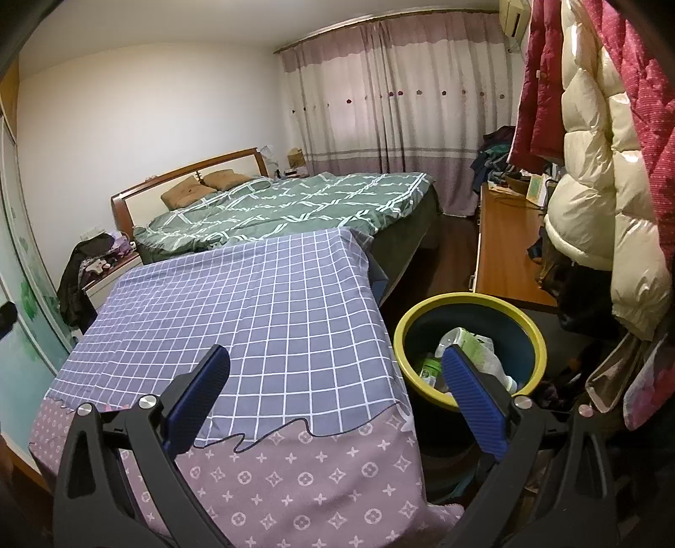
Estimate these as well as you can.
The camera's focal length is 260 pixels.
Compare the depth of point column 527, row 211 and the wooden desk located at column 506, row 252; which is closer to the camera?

The wooden desk located at column 506, row 252.

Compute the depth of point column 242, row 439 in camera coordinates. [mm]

Approximately 197 mm.

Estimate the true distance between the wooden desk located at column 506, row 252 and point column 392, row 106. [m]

Approximately 2.55 m.

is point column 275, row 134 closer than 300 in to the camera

Yes.

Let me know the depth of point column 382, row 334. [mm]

Approximately 304 mm.

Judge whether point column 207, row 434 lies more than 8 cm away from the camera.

Yes.

